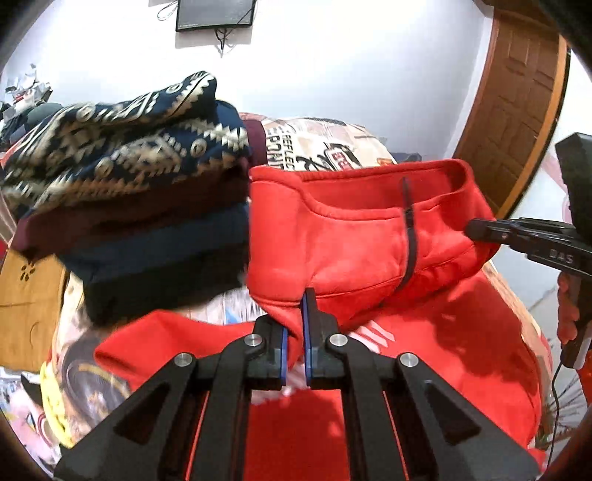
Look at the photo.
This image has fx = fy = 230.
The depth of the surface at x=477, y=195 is 14.9 centimetres.
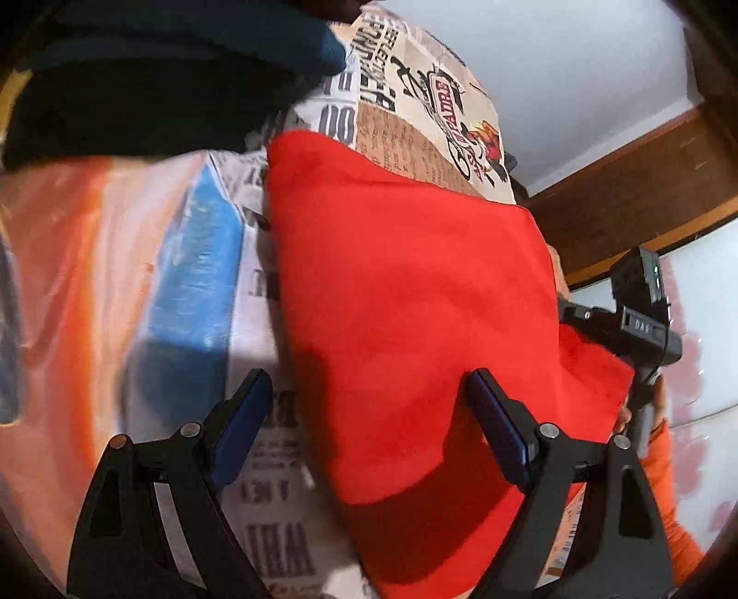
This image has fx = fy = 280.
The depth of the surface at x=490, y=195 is 42.9 centimetres.
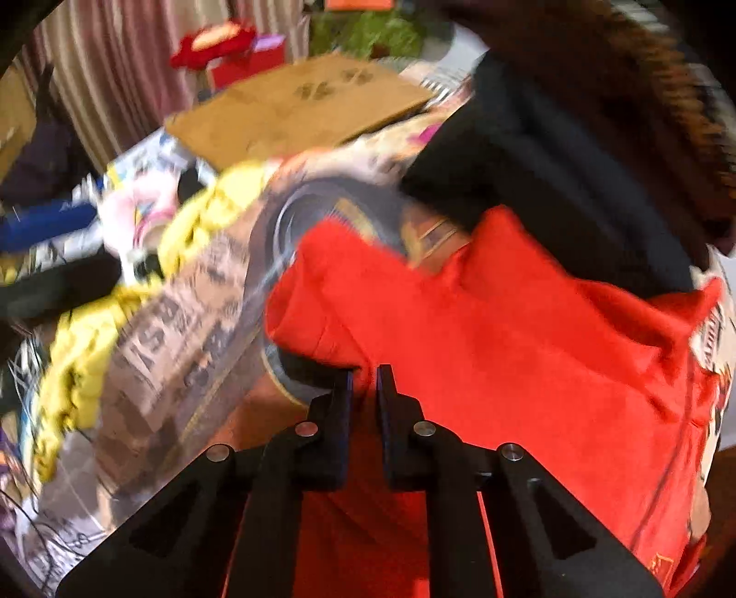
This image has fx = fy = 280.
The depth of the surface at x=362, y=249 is 14.5 centimetres.
